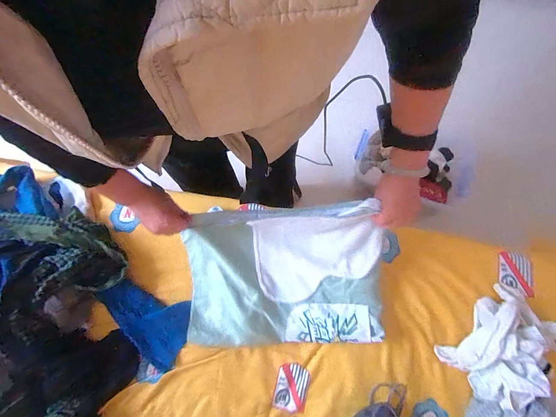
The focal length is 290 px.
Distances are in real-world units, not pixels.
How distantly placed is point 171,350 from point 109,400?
148 millimetres

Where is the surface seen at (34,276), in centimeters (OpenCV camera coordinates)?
(-46.5, 12.9, 54.4)

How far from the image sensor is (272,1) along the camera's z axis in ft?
0.387

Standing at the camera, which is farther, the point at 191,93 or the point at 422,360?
the point at 422,360

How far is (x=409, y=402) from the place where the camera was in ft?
1.861

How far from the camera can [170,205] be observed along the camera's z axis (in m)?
0.502

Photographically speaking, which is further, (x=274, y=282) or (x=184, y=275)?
(x=184, y=275)

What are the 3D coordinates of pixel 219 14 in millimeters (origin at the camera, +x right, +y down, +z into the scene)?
(-25, -83, 122)

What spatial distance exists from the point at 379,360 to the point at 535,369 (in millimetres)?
261

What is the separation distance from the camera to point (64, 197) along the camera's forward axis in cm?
66.1

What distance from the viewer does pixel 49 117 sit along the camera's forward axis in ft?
0.524

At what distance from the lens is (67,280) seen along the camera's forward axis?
21.93 inches

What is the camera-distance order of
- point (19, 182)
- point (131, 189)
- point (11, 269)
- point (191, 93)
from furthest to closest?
1. point (19, 182)
2. point (11, 269)
3. point (131, 189)
4. point (191, 93)

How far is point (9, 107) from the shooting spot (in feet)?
0.635

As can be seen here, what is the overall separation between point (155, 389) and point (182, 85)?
0.636 m

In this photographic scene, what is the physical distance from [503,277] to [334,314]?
37.9 cm

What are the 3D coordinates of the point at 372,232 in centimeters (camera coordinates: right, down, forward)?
(18.0, 4.6, 54.8)

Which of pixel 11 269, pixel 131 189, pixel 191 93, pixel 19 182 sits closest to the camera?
pixel 191 93

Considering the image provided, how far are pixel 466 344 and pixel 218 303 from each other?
0.497 meters

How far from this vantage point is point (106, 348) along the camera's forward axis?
0.597 meters

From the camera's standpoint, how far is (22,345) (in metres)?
0.527

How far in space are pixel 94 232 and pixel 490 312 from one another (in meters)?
0.824

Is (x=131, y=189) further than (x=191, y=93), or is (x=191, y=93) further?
(x=131, y=189)
